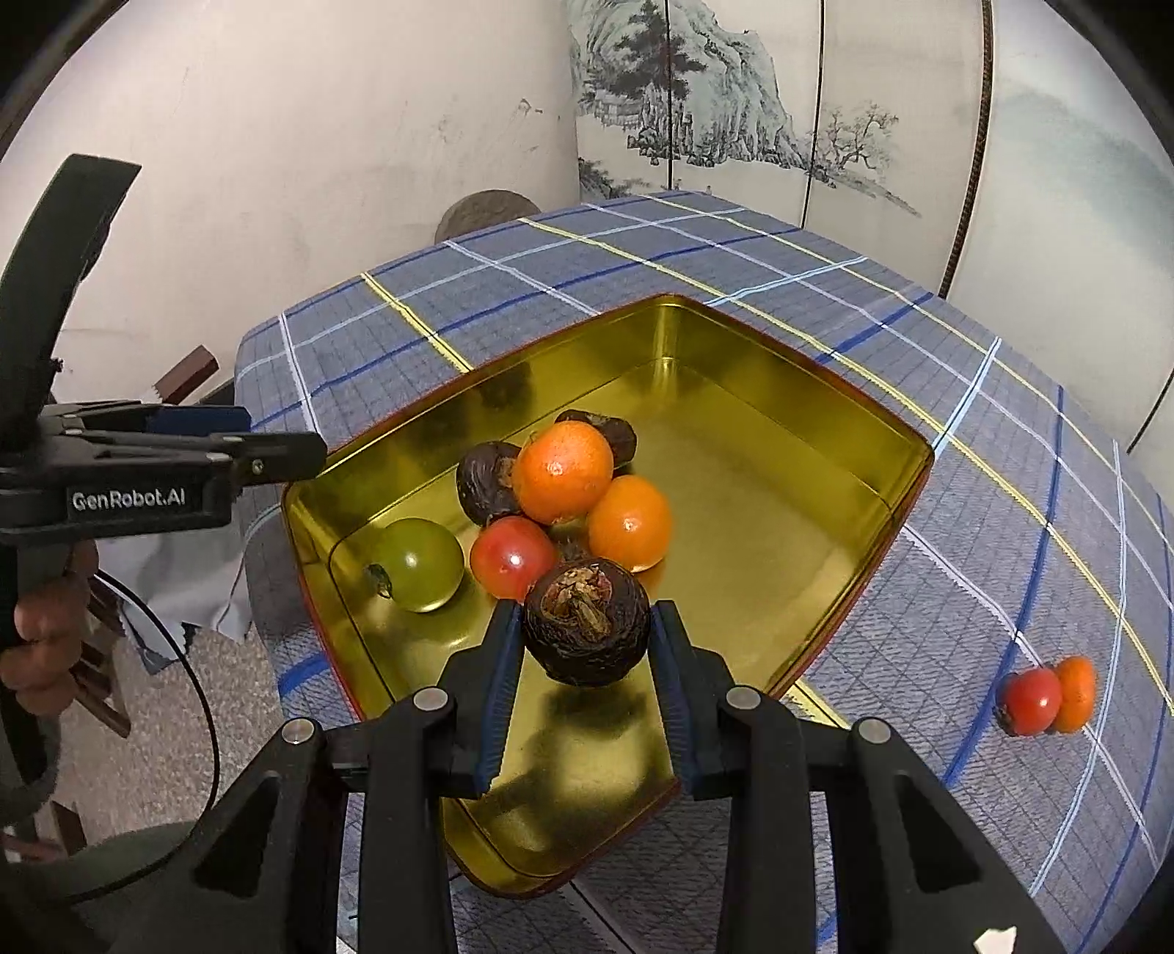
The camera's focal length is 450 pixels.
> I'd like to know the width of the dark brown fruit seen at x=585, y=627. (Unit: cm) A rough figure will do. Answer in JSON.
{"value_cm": 3}
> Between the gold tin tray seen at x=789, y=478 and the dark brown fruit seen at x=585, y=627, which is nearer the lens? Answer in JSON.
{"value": "dark brown fruit"}
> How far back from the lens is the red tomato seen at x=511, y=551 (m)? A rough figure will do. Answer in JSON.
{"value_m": 0.16}
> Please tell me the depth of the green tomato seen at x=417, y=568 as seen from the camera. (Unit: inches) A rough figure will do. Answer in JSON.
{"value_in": 6}
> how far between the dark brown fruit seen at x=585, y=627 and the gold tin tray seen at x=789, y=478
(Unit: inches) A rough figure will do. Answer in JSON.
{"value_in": 6}
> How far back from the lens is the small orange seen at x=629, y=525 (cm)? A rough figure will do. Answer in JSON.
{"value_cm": 16}
